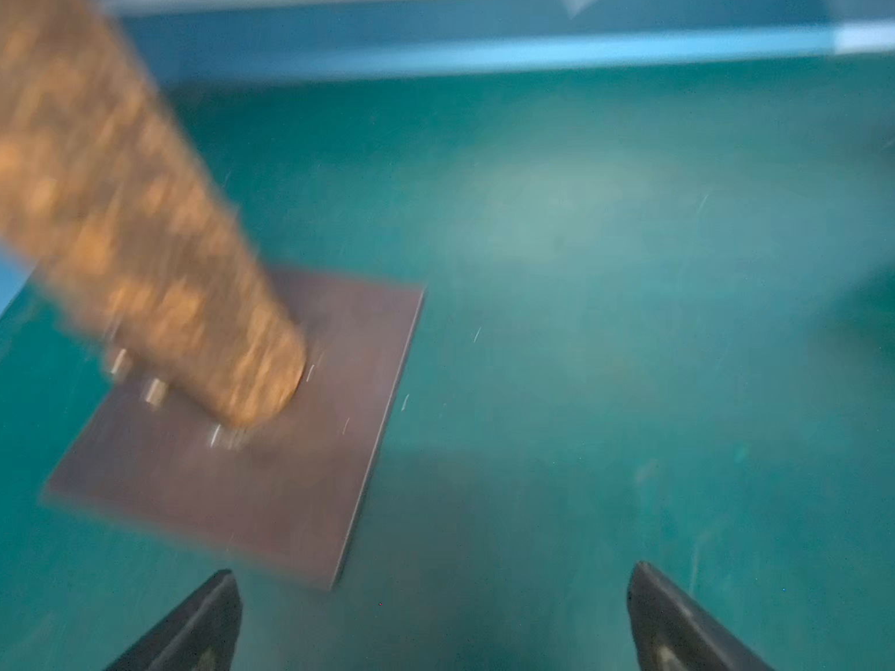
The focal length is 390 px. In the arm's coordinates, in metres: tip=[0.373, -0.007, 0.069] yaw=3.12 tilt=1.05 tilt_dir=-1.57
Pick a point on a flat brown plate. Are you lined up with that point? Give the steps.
Flat brown plate: at (243, 487)
Where the gripper would land if lowered straight down: (439, 578)
Gap right in the image ≈ -0.084 m
Gap up in the image ≈ 0.032 m
Image right, in the arm's axes = (cos(yaw), sin(yaw)) = (cos(3.12), sin(3.12)) = (-1.000, 0.022)
Image up, in the arm's axes = (-sin(yaw), cos(yaw)) = (-0.022, -1.000)
Move = gap right × image right + gap up × image up = -0.084 × (-1.000, 0.022) + 0.032 × (-0.022, -1.000) = (0.083, -0.034) m
Target = tip + move = (0.373, -0.007) + (0.083, -0.034) = (0.456, -0.041) m
Distance to move = √(0.083² + (-0.034)²) = 0.090 m
Lined up (within 0.02 m)? 0.090 ≥ 0.02, so no
